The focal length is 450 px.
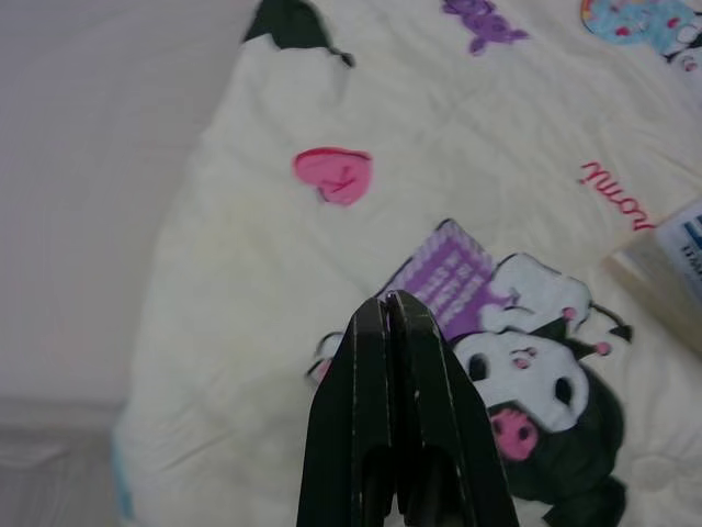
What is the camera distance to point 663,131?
434 mm

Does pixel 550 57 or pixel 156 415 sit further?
pixel 550 57

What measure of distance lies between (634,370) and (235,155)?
358 mm

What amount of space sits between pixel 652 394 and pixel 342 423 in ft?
1.144

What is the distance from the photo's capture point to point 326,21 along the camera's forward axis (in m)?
0.460

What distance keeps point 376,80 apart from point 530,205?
0.189 metres

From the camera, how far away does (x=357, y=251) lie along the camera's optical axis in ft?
1.147

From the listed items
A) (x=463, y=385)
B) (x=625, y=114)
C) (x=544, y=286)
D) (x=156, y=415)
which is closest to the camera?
(x=463, y=385)

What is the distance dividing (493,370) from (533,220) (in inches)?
5.45

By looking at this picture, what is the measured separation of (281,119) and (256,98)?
3.1 cm

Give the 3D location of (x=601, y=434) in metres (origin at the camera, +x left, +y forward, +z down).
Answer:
(-0.175, 0.317, 0.123)

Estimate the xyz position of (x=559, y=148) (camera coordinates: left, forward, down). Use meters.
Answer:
(-0.193, 0.422, -0.107)

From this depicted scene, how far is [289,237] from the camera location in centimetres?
35.1

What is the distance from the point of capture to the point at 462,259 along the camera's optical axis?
0.355 metres

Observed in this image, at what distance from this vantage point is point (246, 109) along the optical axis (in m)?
0.400

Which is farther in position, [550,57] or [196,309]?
[550,57]

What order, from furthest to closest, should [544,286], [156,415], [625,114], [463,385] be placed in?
[625,114] → [544,286] → [156,415] → [463,385]

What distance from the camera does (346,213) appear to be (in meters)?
0.365

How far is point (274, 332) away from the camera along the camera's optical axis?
322mm

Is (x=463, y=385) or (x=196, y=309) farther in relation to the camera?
(x=196, y=309)

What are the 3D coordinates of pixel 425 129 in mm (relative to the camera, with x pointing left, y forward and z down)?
(-64, 415, -123)

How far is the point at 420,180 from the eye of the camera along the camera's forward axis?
0.387 meters
